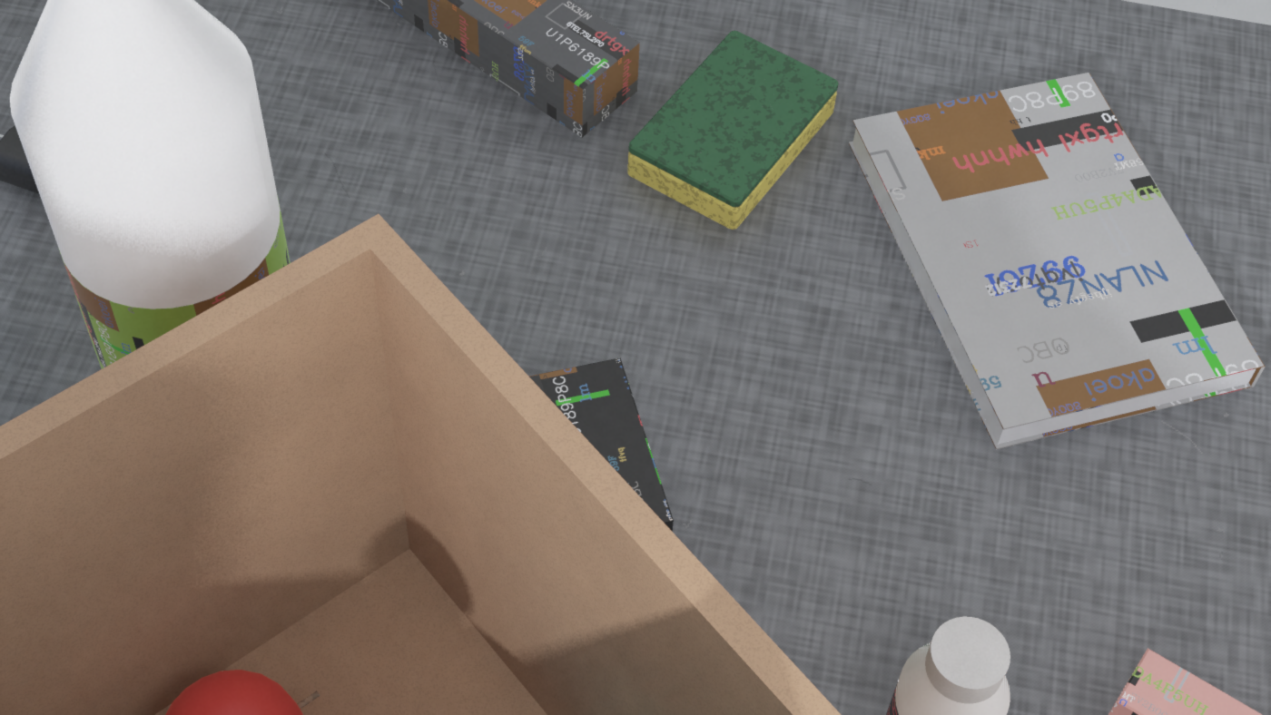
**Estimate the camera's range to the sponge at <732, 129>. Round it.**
Approximately 0.95 meters

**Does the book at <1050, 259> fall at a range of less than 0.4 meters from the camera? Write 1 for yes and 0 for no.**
0

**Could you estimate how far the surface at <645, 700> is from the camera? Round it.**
Approximately 0.66 meters

